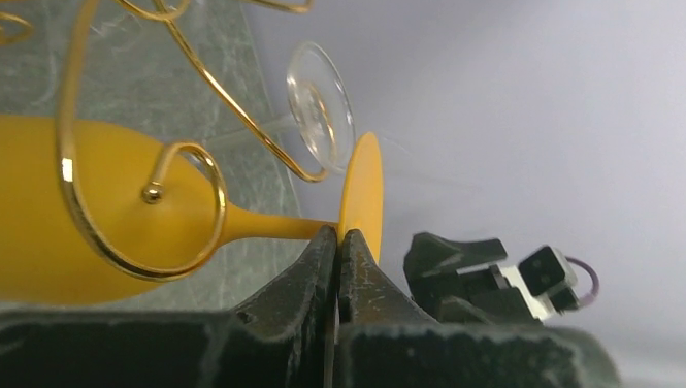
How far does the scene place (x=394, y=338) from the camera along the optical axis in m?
0.033

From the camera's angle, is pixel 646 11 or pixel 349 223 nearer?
pixel 349 223

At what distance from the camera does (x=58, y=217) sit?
15.5 cm

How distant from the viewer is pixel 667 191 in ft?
2.173

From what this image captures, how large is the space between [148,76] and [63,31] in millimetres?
111

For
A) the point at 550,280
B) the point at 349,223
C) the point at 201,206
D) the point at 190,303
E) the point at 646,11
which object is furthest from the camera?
the point at 646,11

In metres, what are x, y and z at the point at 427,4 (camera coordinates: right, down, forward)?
(0.144, -0.322, 0.739)

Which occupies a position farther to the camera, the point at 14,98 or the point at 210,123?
the point at 210,123

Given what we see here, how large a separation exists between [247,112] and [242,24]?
17.7cm

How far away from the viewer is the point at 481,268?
440 mm

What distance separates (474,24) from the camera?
718mm

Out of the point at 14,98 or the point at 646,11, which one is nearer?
the point at 14,98

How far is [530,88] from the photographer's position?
70.6cm

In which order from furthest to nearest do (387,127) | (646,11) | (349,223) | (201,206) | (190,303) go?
(387,127) > (646,11) > (190,303) > (201,206) > (349,223)

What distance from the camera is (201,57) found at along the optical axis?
0.687m

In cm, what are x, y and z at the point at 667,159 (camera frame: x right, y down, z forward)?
(49.8, -5.3, 65.4)

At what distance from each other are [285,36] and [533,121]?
18.92 inches

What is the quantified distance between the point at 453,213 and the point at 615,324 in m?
0.325

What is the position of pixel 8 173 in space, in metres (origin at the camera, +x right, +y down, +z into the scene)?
(-0.114, -0.007, 0.155)

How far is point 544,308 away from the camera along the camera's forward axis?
1.383ft

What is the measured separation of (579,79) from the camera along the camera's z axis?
0.676 m

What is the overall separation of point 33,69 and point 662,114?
32.11 inches

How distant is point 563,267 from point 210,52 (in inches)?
23.19
